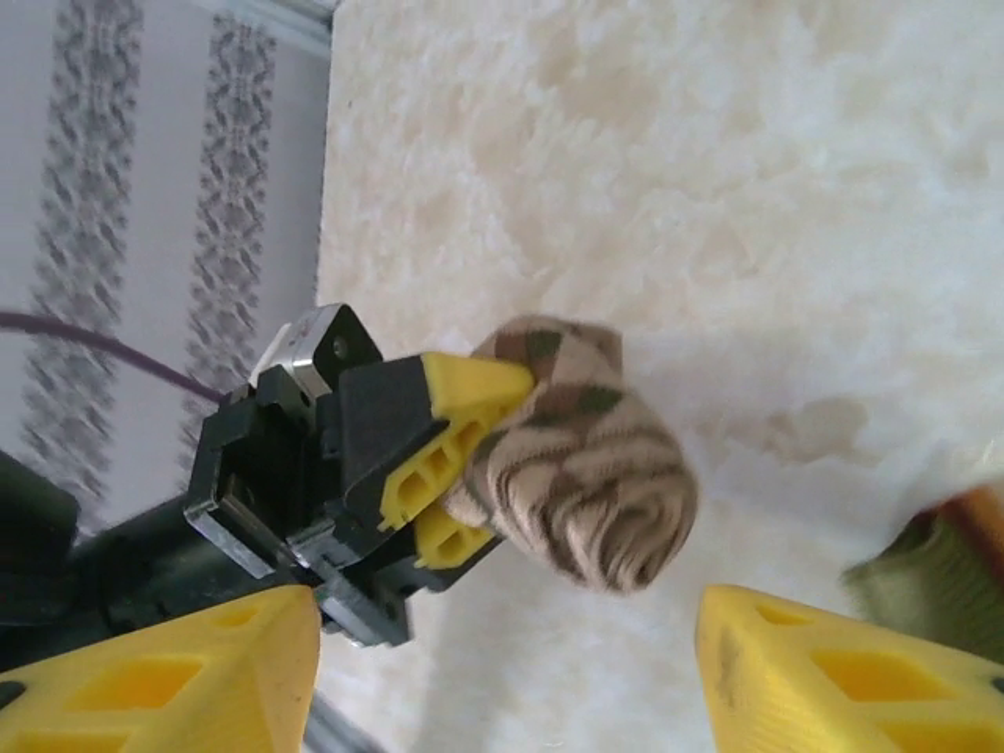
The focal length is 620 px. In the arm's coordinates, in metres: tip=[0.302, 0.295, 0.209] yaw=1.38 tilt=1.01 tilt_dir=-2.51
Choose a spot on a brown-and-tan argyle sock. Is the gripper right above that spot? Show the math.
Brown-and-tan argyle sock: pixel (584, 479)
Where the gripper would land: (903, 542)
Error right in the image ≈ -0.032 m
Error up in the image ≈ 0.021 m
Image right, in the arm's axes = (cos(yaw), sin(yaw)) = (cos(1.38), sin(1.38)) = (0.190, 0.982)
Image up, in the arm's axes = (-sin(yaw), cos(yaw)) = (-0.982, 0.190)
Move = error right * image right + error up * image up = -0.032 * (0.190, 0.982) + 0.021 * (-0.982, 0.190) = (-0.027, -0.027) m
Target = tip + move = (0.302, 0.295) + (-0.027, -0.027) = (0.275, 0.268) m
Distance to move = sqrt((-0.027)^2 + (-0.027)^2) = 0.038 m
Lined up (within 0.02 m)? 0.038 >= 0.02, so no
